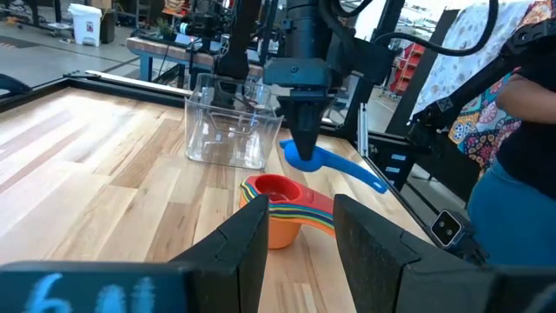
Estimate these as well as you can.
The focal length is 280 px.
The TCP must translate sideways to align with the orange cup at (x=280, y=234), by 1.0 cm to the left.
The orange cup at (x=280, y=234) lies ahead of the gripper tips, along the gripper axis, by 19.1 cm.
According to the wrist camera, the orange cup at (x=280, y=234) sits relative to the claw's center line at 14.5 cm down.
